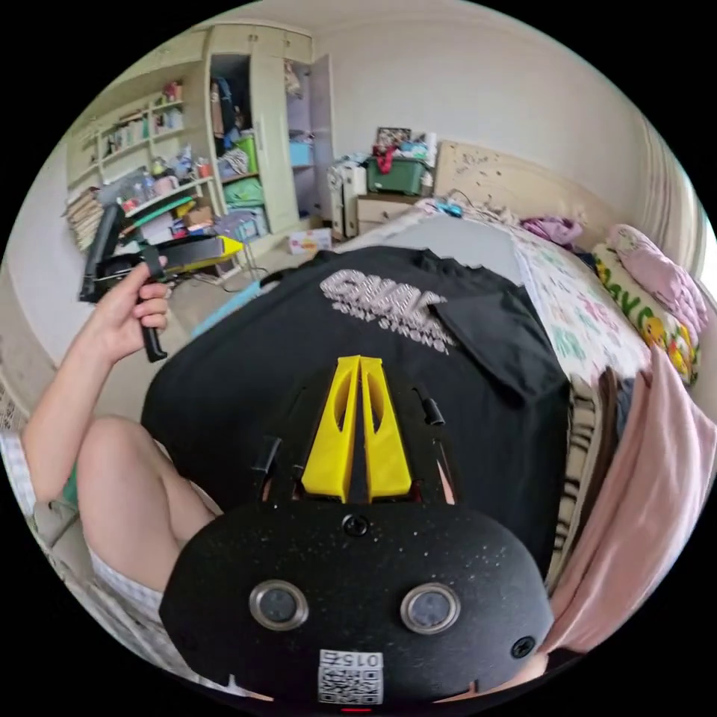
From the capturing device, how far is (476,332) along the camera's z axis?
373 millimetres

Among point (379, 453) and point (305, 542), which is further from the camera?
point (379, 453)

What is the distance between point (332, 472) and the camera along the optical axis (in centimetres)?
6.3

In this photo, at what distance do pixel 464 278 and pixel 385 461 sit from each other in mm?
631

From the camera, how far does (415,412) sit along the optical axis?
83 mm

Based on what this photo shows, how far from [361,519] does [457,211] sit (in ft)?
6.737

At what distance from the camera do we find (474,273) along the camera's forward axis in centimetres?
55.5

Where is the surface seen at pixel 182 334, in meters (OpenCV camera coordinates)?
(-1.500, -0.263, 1.421)

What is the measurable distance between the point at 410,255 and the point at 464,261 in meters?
0.209

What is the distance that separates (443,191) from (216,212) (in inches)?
96.35

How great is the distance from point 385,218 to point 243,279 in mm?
1579

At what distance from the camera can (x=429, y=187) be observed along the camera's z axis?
1724 millimetres

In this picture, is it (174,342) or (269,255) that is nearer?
(174,342)

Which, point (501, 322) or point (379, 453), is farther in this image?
point (501, 322)

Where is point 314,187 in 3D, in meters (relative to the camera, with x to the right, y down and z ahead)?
(-0.652, -2.651, 2.454)

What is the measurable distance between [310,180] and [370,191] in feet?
3.814

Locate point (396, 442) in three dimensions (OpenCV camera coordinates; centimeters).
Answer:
(1.4, 2.8, 7.2)

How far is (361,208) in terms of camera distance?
6.014 feet

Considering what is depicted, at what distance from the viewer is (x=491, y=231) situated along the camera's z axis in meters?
1.069

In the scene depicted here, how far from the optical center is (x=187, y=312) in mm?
1611

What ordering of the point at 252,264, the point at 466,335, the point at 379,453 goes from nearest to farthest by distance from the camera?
the point at 379,453 < the point at 466,335 < the point at 252,264

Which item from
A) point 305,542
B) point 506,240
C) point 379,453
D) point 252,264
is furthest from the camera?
point 252,264

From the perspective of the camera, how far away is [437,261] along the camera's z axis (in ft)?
1.999
